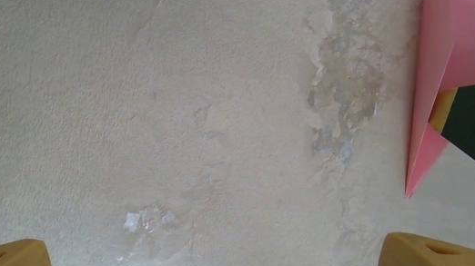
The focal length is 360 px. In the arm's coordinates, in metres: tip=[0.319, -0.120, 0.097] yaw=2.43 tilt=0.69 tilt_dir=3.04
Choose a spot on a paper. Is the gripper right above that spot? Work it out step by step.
Paper: pixel (461, 31)
Spot straight below the gripper: (110, 184)
Offset right in the picture ≈ 0.296 m
Offset up in the picture ≈ 0.095 m
Picture right, in the arm's axes = (cos(yaw), sin(yaw)) = (cos(2.43), sin(2.43)) = (-0.757, 0.653)
Picture up, in the arm's axes = (-sin(yaw), cos(yaw)) = (-0.653, -0.757)
Move = offset right × picture right + offset up × picture up = 0.296 × (-0.757, 0.653) + 0.095 × (-0.653, -0.757) = (-0.286, 0.121) m
New position = tip + move = (0.319, -0.120) + (-0.286, 0.121) = (0.033, 0.001) m
Length of the move = √((-0.286)² + 0.121²) = 0.311 m
Lined up (within 0.02 m)? 0.311 ≥ 0.02, so no
